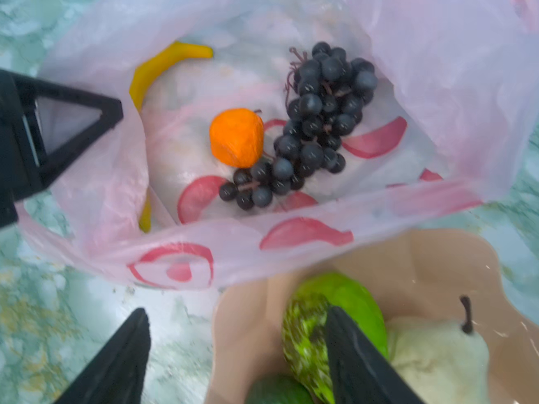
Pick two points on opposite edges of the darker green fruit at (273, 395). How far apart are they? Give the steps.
Physical size ~ 4.2 cm
Edges: (247, 395), (310, 395)
Apparent size = 310 - 247 = 63 px
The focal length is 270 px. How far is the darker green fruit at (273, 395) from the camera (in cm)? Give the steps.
Depth = focal length * physical size / apparent size = 270 * 4.2 / 63 = 18.0 cm
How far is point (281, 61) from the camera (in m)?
0.302
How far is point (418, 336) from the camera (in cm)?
17.4
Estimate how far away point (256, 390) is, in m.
0.189
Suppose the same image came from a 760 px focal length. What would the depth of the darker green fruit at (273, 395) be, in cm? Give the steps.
Depth = focal length * physical size / apparent size = 760 * 4.2 / 63 = 50.7 cm
